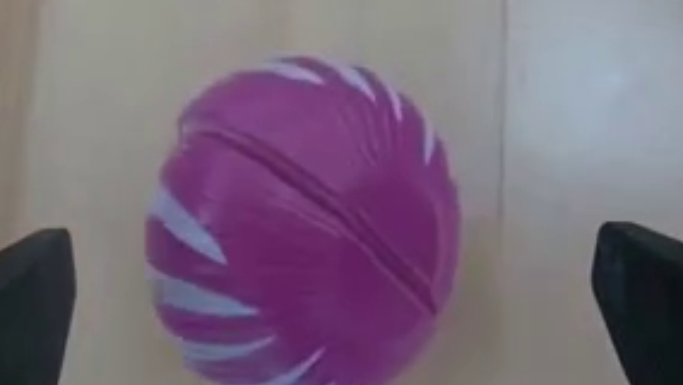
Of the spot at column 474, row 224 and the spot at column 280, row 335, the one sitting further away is the spot at column 474, row 224.
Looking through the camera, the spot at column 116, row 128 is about 15cm away.
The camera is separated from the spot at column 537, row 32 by 15cm.
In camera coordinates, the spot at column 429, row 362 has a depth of 15cm.
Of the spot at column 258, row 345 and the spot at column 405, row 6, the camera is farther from the spot at column 405, row 6.
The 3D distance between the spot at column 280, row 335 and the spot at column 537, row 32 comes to 8cm.
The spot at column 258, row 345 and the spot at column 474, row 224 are 6cm apart.
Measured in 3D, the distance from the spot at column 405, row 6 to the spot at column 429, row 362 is 7cm.
